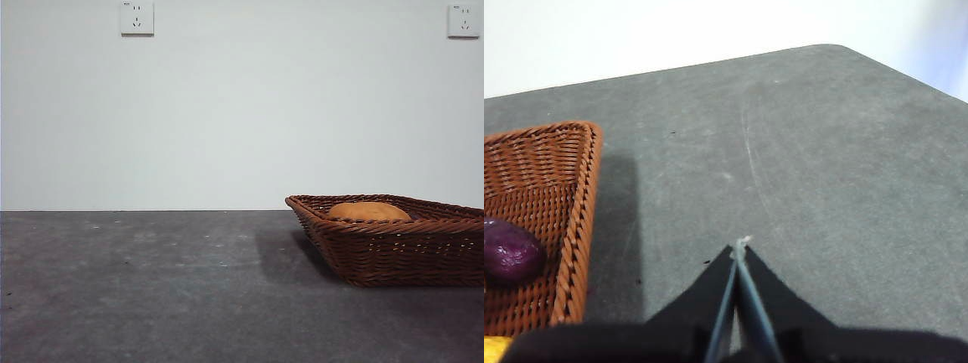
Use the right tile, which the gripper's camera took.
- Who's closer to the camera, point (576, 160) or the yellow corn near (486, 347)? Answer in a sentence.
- The nearer one is the yellow corn near (486, 347).
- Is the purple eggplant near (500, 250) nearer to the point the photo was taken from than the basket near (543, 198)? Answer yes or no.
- yes
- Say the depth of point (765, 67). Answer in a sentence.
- It's about 67.8 centimetres away.
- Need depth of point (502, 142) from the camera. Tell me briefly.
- About 37.1 centimetres from the camera.
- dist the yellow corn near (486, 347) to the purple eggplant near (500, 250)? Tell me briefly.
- Roughly 7.2 centimetres in a straight line.
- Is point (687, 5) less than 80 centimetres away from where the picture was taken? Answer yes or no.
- yes
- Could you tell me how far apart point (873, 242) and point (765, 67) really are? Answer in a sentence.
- They're about 46.3 centimetres apart.
